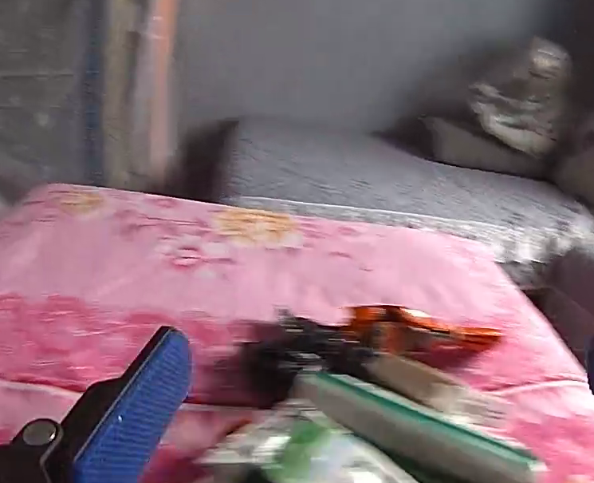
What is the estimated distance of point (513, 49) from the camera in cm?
198.2

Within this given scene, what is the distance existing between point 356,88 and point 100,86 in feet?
3.558

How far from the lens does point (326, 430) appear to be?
25.4 centimetres

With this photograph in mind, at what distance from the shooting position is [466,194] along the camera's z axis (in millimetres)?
1476

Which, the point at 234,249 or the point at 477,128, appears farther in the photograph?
the point at 477,128

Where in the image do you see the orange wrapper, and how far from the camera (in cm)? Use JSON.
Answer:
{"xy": [417, 330], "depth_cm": 44.1}

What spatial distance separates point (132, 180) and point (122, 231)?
95.5cm

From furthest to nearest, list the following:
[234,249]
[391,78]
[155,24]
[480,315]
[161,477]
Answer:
[391,78], [155,24], [234,249], [480,315], [161,477]

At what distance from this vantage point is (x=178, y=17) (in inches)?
57.32

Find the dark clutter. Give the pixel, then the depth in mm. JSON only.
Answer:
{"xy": [289, 358], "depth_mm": 389}

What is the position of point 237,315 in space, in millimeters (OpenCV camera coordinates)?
(-61, 74, 489)

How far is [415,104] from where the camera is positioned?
2.055m

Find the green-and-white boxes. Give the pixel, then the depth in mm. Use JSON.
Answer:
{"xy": [393, 477], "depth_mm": 238}

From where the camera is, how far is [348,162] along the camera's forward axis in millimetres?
1575

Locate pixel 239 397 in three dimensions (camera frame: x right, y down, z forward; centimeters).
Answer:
(-5.0, 12.7, 38.6)

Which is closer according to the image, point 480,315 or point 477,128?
point 480,315

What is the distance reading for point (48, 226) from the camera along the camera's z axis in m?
0.586

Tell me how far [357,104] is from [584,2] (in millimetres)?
1287

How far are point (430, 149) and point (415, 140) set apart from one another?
185mm

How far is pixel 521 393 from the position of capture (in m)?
0.404
